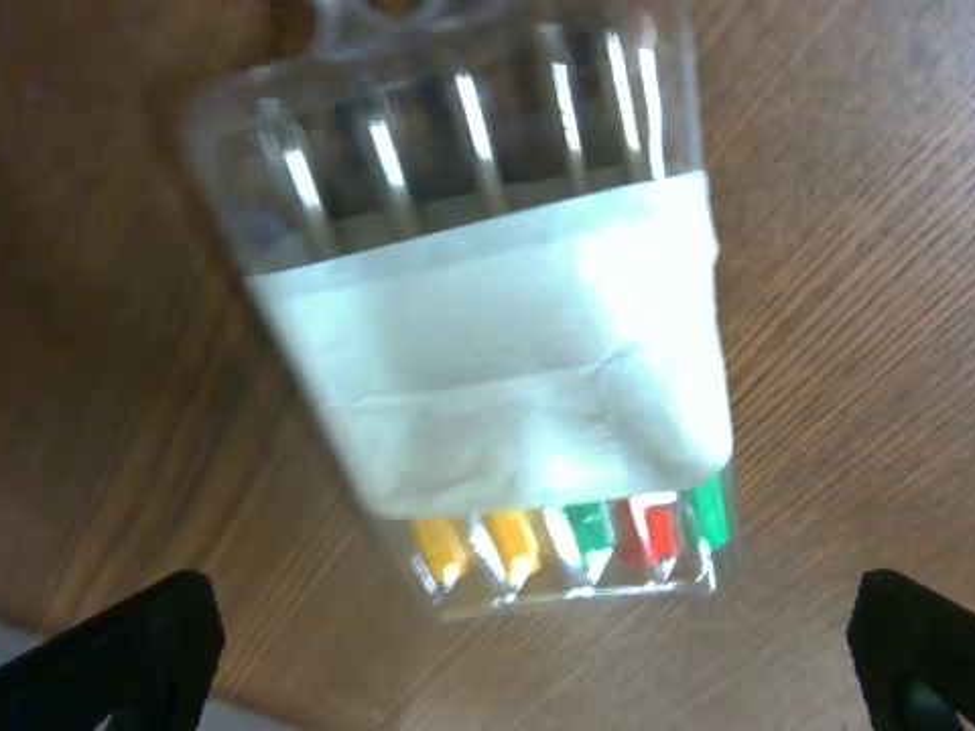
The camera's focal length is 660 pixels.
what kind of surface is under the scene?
A brown surface with visible wood grain.
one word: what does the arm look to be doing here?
Grasping
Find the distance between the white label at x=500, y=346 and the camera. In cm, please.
10.3 cm
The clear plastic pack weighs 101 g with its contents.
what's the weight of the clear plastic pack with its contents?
101 g
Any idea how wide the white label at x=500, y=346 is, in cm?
6.8 cm
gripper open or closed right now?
It's open, with the two black fingers wide apart.
